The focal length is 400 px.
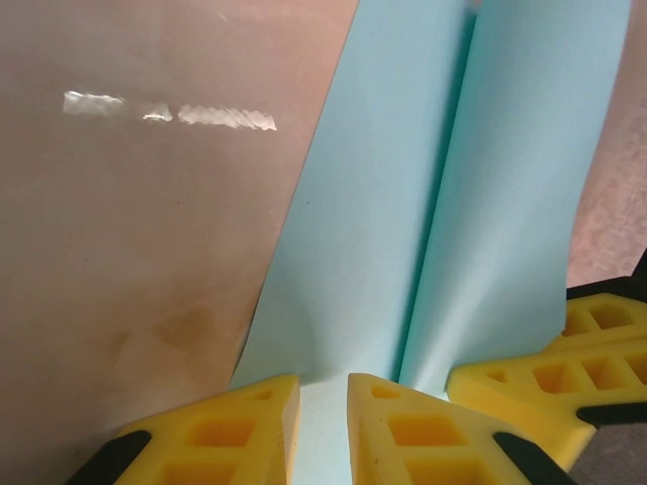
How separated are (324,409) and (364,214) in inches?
2.06

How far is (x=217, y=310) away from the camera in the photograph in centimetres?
6.9

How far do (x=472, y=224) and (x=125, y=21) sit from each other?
8.4cm

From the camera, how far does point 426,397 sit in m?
0.076

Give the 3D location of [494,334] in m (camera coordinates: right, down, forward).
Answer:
(0.050, 0.025, 0.111)

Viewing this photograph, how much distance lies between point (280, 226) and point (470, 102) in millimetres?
55

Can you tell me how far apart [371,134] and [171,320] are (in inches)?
1.95

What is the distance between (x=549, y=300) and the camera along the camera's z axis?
0.108 metres

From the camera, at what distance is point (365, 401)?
0.074m

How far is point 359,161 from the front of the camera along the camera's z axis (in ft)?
0.253

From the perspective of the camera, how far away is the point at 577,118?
0.089 meters

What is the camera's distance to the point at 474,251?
10.2 centimetres

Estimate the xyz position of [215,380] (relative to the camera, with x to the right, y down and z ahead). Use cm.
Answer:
(-1.9, 2.5, 7.5)

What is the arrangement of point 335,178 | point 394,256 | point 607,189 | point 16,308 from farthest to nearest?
point 607,189 → point 394,256 → point 335,178 → point 16,308

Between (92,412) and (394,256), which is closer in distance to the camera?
(92,412)

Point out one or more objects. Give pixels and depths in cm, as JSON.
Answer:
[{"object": "paper plane", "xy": [354, 253], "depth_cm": 8.7}]

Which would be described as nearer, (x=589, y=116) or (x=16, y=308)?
(x=16, y=308)

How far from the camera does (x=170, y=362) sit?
2.63 inches
